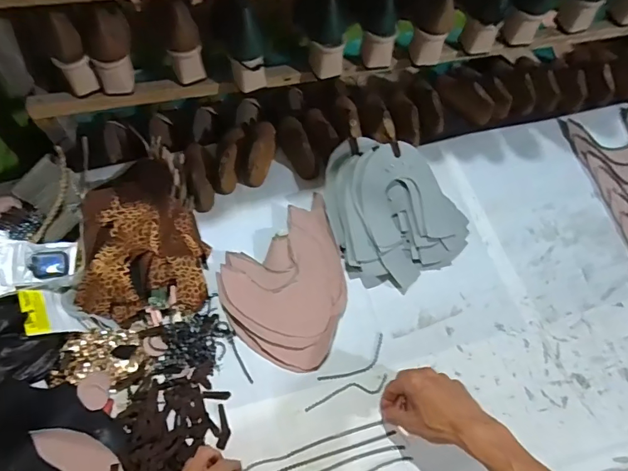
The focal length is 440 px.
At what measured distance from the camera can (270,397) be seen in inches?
25.03

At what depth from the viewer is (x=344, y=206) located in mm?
727

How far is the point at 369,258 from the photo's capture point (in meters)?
0.706

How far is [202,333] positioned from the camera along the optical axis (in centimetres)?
66.2

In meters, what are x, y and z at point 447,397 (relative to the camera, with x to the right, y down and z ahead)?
(0.158, 0.193, 0.541)

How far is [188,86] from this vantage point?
29.22 inches

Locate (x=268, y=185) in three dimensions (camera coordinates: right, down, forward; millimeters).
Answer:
(-83, -91, 796)

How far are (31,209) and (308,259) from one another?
0.451 m

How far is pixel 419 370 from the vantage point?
589mm

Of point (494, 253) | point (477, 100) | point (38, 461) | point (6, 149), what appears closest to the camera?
point (38, 461)

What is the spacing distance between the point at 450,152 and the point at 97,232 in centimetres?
63.3

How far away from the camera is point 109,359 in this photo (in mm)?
616

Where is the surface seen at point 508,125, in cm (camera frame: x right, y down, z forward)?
(37.5, -21.4, 89.2)

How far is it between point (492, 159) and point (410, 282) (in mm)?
298

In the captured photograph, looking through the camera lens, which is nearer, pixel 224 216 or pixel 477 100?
pixel 224 216

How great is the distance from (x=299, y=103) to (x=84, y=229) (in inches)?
19.72

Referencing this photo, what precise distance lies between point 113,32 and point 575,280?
0.812m

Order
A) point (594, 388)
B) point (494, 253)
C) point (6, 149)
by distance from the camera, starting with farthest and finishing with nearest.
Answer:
point (6, 149), point (494, 253), point (594, 388)

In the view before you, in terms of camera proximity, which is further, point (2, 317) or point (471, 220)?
point (471, 220)

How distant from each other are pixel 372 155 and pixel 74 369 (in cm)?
54.9

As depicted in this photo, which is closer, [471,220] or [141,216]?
[141,216]

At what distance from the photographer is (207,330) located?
2.181 feet

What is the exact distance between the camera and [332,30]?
2.299 ft
